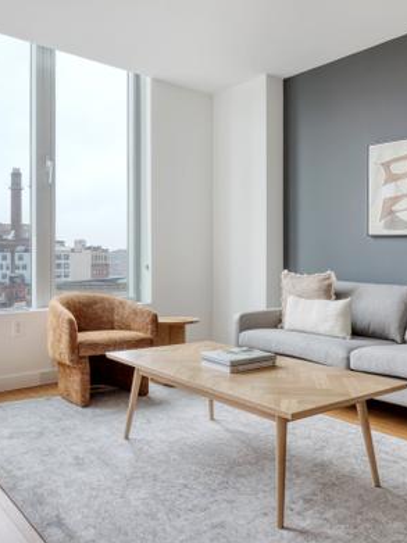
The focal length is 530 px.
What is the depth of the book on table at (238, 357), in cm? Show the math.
Endpoints: (204, 360), (274, 354)
Physical span: about 35.3 cm
Span in the image = sqrt((274 - 204)^2 + (360 - 354)^2) = 70 px
Depth = focal length * physical span / span in the image = 530 * 35.3 / 70 = 267.3 cm
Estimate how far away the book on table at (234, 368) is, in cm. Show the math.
Endpoints: (201, 363), (276, 361)
Physical span: about 37.2 cm
Span in the image = sqrt((276 - 201)^2 + (363 - 361)^2) = 75 px
Depth = focal length * physical span / span in the image = 530 * 37.2 / 75 = 262.9 cm
